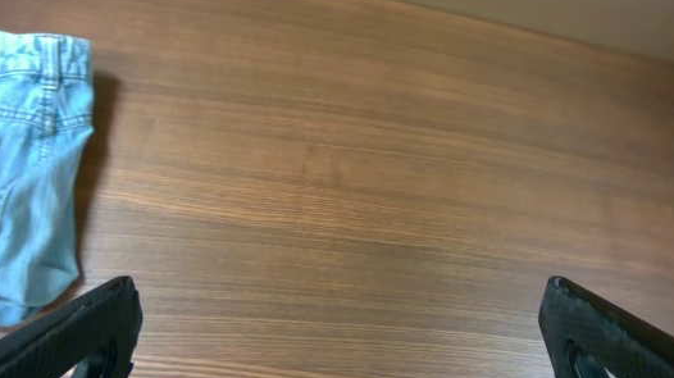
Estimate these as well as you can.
Query: Determine how far the end effector tips are from the blue cloth located at (12, 78).
Options: 18.3 cm | 60.2 cm | 27.3 cm | 40.5 cm
Result: 40.5 cm
